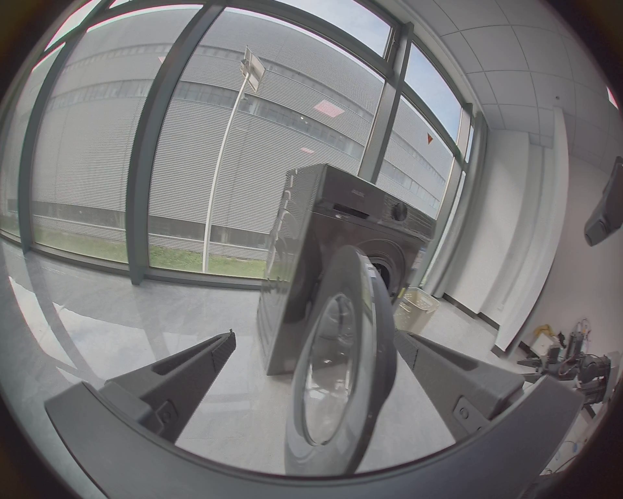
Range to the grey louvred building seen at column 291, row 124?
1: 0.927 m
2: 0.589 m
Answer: 1
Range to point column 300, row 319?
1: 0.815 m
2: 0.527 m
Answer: 2
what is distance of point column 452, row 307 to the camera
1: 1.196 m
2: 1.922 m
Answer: 2
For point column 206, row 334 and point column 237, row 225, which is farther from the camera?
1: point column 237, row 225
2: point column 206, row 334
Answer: 1
